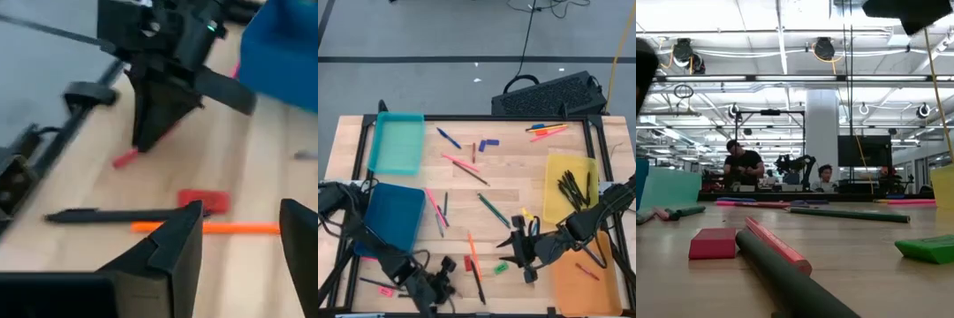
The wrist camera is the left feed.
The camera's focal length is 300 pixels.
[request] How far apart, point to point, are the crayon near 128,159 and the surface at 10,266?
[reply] 13 cm.
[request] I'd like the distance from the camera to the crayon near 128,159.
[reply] 32 cm.
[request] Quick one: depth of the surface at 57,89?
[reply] 156 cm.
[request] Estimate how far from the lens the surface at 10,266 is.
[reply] 25 cm.
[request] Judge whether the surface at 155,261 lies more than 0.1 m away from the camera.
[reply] No.
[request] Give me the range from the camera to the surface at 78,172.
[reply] 31 cm.
